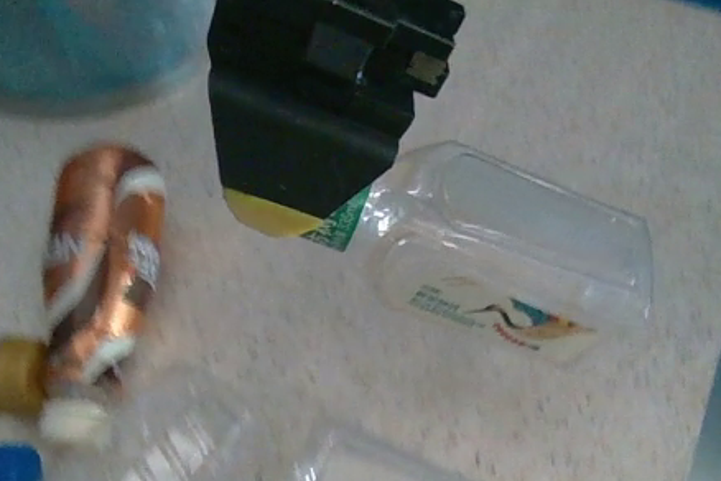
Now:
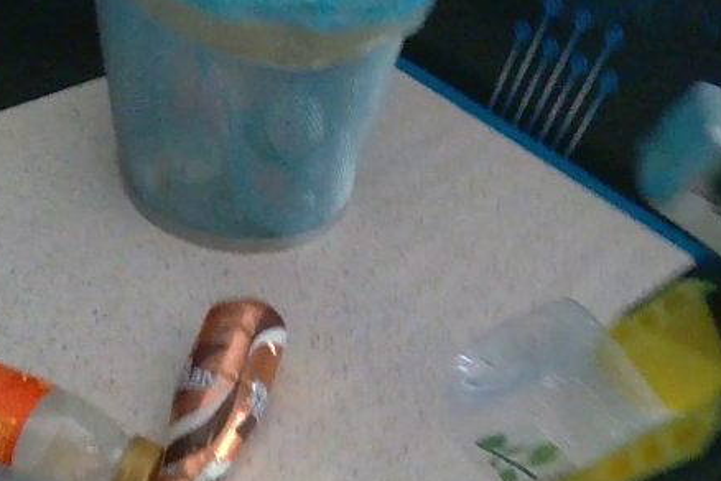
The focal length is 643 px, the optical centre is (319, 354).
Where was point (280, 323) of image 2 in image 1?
[149, 166]
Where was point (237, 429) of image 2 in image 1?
[126, 296]
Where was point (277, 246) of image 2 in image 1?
[143, 96]
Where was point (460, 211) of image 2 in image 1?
hidden
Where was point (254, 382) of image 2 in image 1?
[131, 238]
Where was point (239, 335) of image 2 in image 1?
[100, 190]
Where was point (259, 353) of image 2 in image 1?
[129, 203]
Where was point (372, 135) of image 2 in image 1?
out of view
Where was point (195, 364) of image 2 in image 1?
[53, 236]
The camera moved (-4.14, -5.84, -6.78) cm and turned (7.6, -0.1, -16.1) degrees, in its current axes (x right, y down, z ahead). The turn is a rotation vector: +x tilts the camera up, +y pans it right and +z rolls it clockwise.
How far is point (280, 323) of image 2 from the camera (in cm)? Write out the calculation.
Match in image 1: (149, 166)
Lens distortion: small
Without the rotation = (149, 166) rotated by (-7.6, 0.1, 16.1) degrees = (201, 217)
Shift in y = 217 - 323 = -106 px
Pixels from centre = 217 - 354 = -137 px
Depth = (focal length × move down - pixels from centre × move ahead) / shift = (643 × (-5.84) - (-137) × (-6.78)) / (-106) = (-3755.12 - 928.86) / (-106) = -4683.98 / (-106) = 44.2 cm
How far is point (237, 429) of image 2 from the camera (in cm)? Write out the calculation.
Match in image 1: (126, 296)
Lens distortion: small
Without the rotation = (126, 296) rotated by (-7.6, 0.1, 16.1) degrees = (140, 330)
Shift in y = 330 - 429 = -99 px
Pixels from centre = 330 - 354 = -24 px
Depth = (focal length × move down - pixels from centre × move ahead) / shift = (643 × (-5.84) - (-24) × (-6.78)) / (-99) = (-3755.12 - 162.72) / (-99) = -3917.84 / (-99) = 39.6 cm
